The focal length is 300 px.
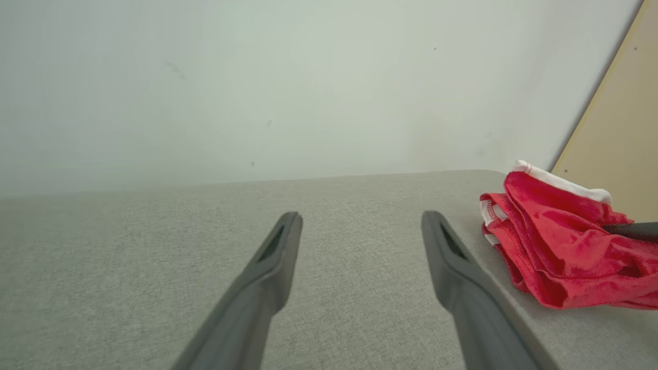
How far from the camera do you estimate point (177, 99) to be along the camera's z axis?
0.536 metres

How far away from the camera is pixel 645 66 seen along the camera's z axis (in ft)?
2.676

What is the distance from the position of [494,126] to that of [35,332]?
1.082 m

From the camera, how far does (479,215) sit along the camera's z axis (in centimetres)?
39.3

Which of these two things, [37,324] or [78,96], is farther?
[78,96]

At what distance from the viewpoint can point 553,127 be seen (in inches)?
43.51

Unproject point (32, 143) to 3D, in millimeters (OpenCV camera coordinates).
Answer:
(-450, -63, 474)

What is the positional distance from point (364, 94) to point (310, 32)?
179mm

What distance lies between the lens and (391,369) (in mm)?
180

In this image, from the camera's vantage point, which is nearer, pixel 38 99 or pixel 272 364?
pixel 272 364

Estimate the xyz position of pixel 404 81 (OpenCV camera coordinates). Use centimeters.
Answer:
(18.2, -24.9, 71.9)

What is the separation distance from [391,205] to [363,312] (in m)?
0.184

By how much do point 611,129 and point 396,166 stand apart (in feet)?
2.579

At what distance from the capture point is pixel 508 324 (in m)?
0.060

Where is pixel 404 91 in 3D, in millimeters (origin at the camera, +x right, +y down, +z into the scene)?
(185, -228, 732)

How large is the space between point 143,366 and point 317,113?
565 millimetres

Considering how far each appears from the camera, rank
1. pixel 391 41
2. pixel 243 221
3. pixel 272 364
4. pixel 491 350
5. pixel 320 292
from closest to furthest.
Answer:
1. pixel 491 350
2. pixel 272 364
3. pixel 320 292
4. pixel 243 221
5. pixel 391 41

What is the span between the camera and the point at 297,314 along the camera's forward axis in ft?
0.673

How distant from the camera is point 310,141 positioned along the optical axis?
2.237 feet

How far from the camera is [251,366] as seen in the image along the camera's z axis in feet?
0.217

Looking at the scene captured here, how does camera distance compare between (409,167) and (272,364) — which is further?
(409,167)

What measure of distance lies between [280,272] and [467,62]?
0.867m

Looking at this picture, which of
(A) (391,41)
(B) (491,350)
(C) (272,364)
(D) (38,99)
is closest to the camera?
(B) (491,350)
